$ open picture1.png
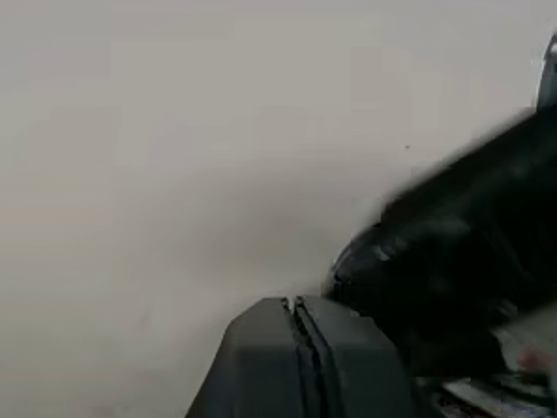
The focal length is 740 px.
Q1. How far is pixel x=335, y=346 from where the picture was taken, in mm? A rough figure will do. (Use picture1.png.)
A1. 75 millimeters

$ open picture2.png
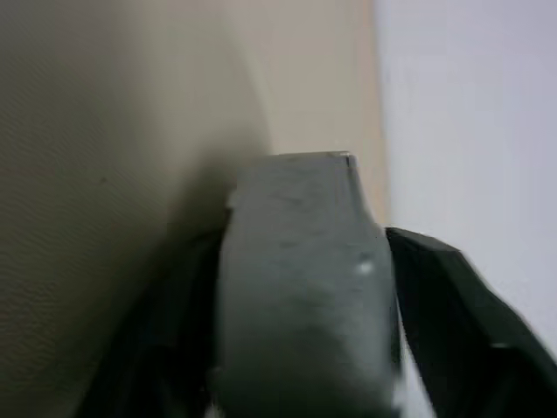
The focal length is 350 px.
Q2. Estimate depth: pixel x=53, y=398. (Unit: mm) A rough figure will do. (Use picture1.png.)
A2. 158 millimeters

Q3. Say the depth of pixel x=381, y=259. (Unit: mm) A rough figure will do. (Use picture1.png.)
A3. 112 millimeters

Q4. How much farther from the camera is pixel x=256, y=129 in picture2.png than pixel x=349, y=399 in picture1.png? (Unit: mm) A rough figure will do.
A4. 67 millimeters

